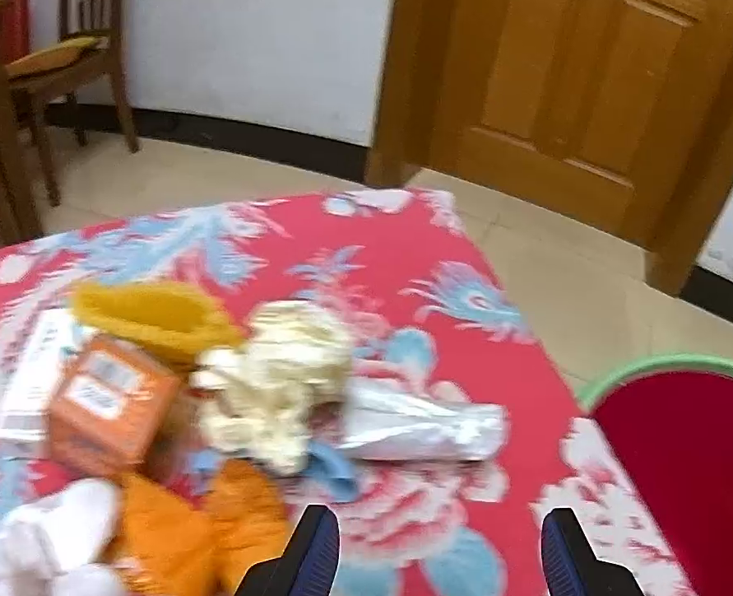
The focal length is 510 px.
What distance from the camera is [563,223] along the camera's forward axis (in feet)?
4.90

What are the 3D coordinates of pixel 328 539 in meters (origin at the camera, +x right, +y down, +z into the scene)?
(-0.010, 0.054, 0.106)

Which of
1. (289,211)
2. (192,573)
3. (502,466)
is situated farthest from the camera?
(289,211)

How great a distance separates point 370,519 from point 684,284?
1.38 metres

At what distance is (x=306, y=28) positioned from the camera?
1331 mm

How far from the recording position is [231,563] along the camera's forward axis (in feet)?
0.53

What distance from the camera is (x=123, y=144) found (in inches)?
69.49

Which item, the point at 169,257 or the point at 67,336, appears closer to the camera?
the point at 67,336

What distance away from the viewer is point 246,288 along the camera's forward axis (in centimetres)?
31.4

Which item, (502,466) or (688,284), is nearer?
(502,466)

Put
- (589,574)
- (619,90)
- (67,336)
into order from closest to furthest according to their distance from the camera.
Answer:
(589,574) < (67,336) < (619,90)

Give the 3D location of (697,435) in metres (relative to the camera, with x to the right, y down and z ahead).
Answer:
(0.280, 0.109, 0.355)

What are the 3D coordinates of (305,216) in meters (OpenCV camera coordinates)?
(-0.047, -0.062, 0.382)

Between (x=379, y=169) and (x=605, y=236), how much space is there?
0.73 m

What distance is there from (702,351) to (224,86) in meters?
1.65

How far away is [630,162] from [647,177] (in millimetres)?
67

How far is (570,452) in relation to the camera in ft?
0.77

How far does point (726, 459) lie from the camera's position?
34.4 cm

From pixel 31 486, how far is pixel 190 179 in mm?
1489

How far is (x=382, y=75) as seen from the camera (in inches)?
51.53

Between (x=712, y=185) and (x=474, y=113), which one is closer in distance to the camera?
(x=712, y=185)

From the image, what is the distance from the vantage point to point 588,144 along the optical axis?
1371 mm

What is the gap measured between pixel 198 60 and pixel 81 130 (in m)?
0.67
